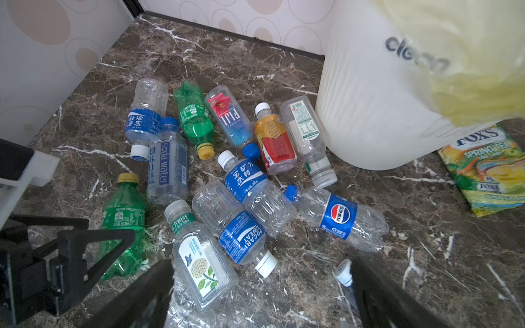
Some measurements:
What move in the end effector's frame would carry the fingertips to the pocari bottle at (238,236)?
left by 3.1 centimetres, then down by 12.2 centimetres, then forward by 13.2 centimetres
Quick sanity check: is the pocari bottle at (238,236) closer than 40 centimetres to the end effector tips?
yes
